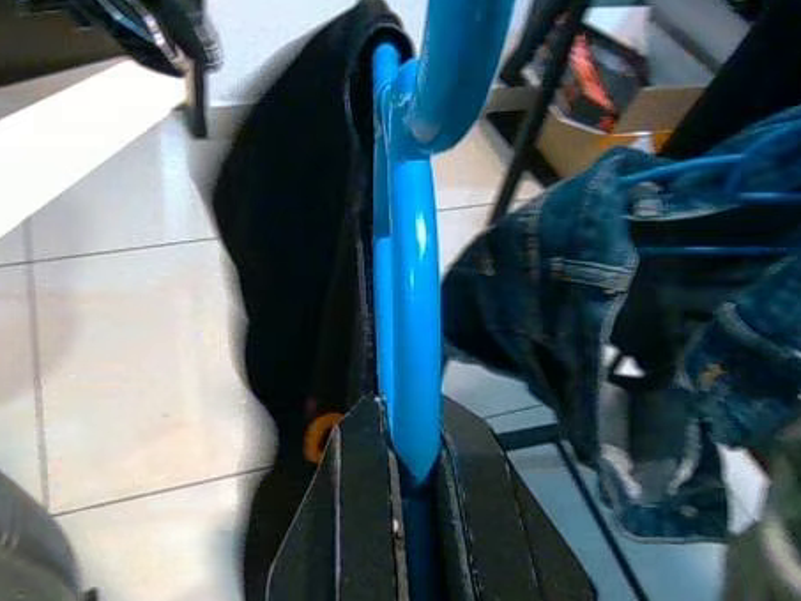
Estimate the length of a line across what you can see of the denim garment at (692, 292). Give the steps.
Physical size ≈ 18.4 cm
Edges: (661, 159), (727, 443)
Size in pixels = √((727 - 661)² + (443 - 159)²) = 292 px
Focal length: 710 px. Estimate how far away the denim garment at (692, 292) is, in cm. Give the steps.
Distance from the camera = focal length × physical size / size in pixels = 710 × 18.4 / 292 = 44.7 cm
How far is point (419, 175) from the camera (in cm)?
9.0
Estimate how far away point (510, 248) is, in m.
0.478
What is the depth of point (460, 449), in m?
0.085
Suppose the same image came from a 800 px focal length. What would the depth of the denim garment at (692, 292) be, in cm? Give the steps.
Distance from the camera = focal length × physical size / size in pixels = 800 × 18.4 / 292 = 50.4 cm
